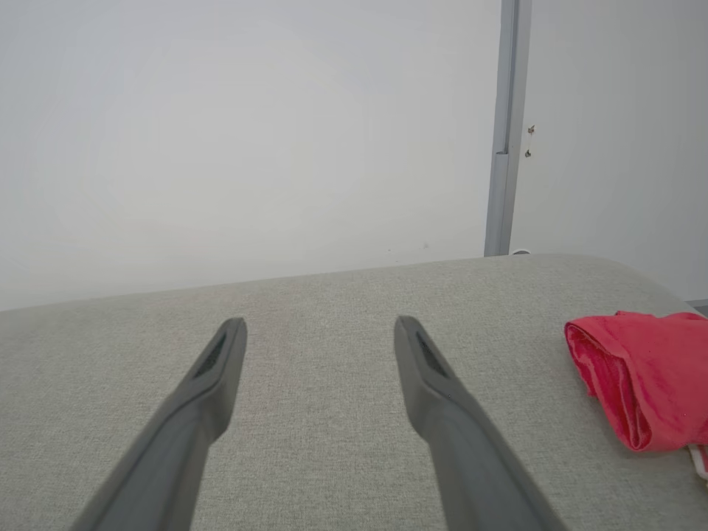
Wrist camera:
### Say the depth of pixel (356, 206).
638 millimetres

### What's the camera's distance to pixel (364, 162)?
604 millimetres

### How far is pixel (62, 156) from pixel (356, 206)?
498 millimetres

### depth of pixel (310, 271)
687 millimetres

